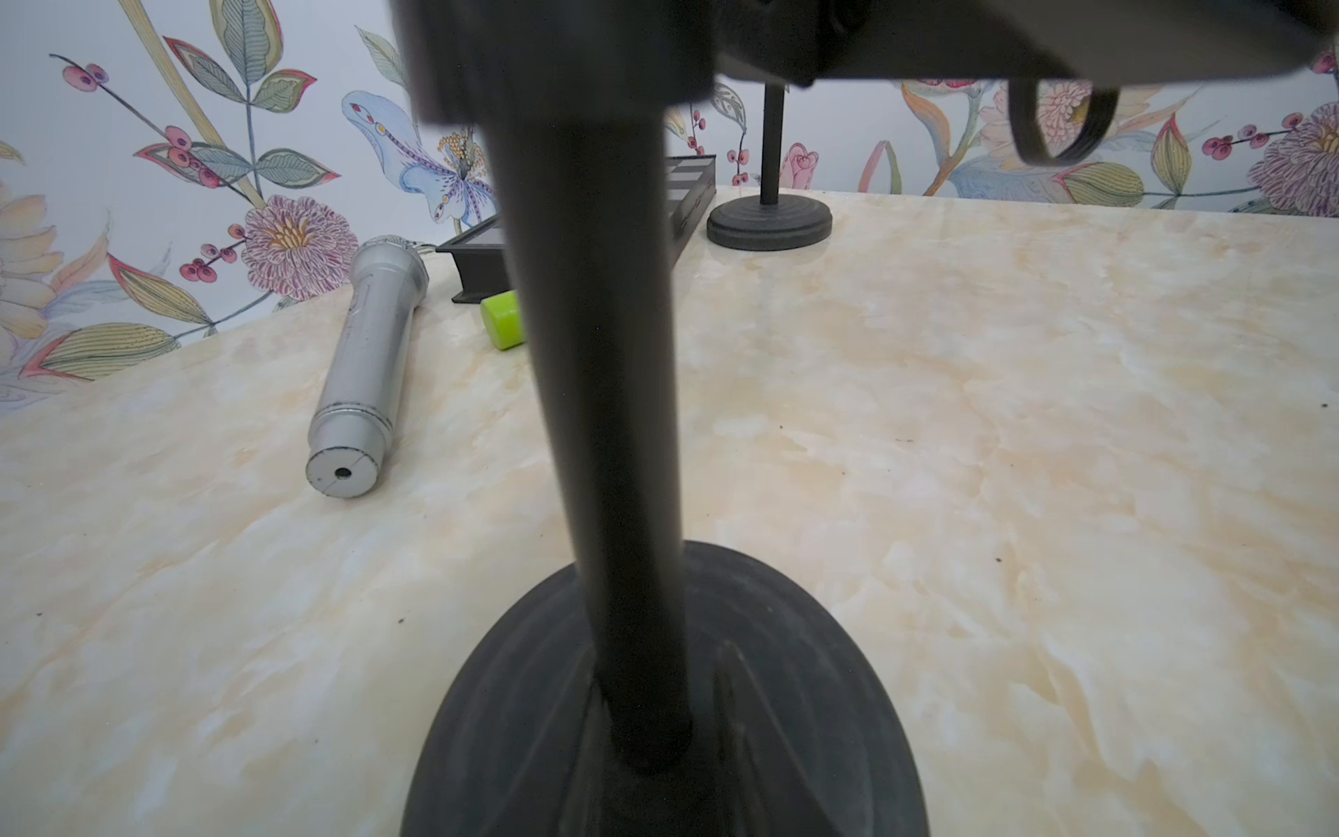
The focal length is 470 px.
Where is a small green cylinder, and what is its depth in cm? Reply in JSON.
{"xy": [502, 319], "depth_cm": 28.4}
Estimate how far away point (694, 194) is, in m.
0.449
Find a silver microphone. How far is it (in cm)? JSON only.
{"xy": [362, 362], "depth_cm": 23.5}
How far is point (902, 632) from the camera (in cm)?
13.8
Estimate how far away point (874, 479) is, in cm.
18.6
